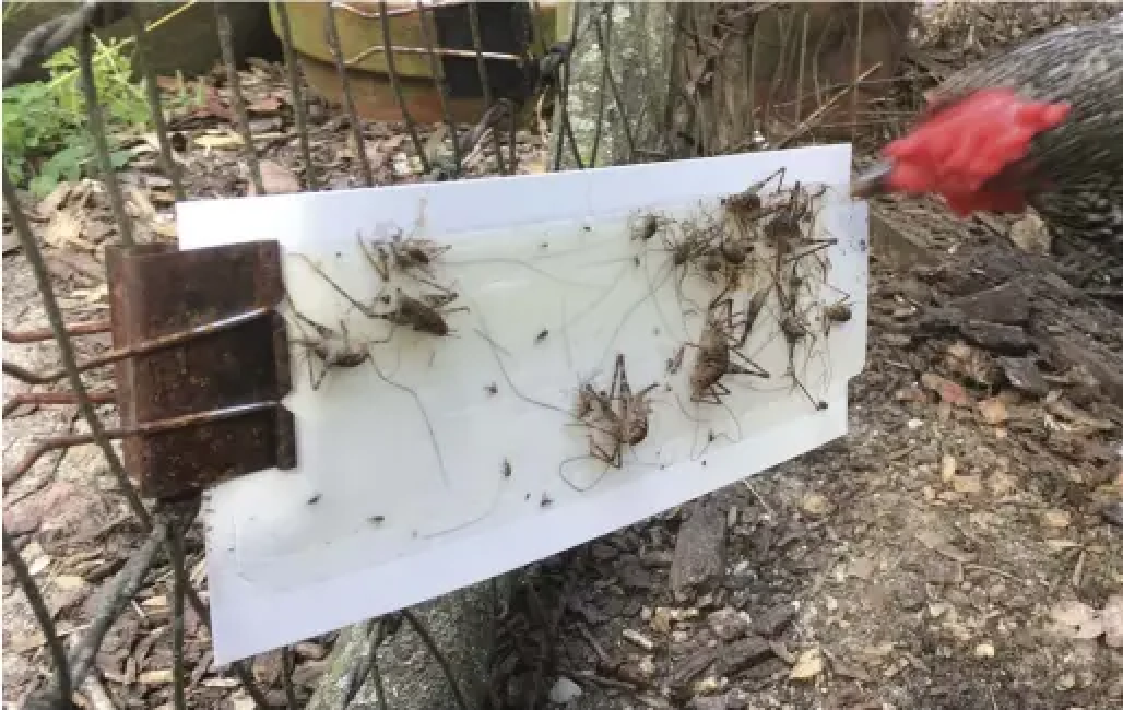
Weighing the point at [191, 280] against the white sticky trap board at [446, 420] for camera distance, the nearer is the point at [191, 280].
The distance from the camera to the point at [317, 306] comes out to 37.8 centimetres.
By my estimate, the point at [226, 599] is 36.5 centimetres from the camera.
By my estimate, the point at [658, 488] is 46.1 centimetres from the camera.
